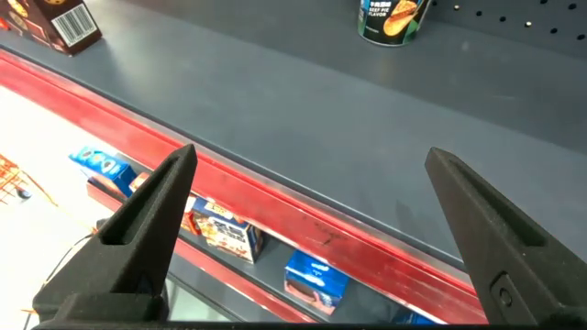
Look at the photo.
Please report the distance between the lens and point (547,156).
22.4 centimetres
Can you estimate how far point (326,189) is from point (547,156)?
16.9 centimetres
Along the viewing direction, how far away is point (253,197)?
23.5 centimetres
Find the depth of point (326,189).
21.4 centimetres
In terms of distance from the camera, by what margin does point (249,79) exceed point (318,212)?
7.1 centimetres
Are the camera and point (138,76) separated by more than 10 centimetres?
yes
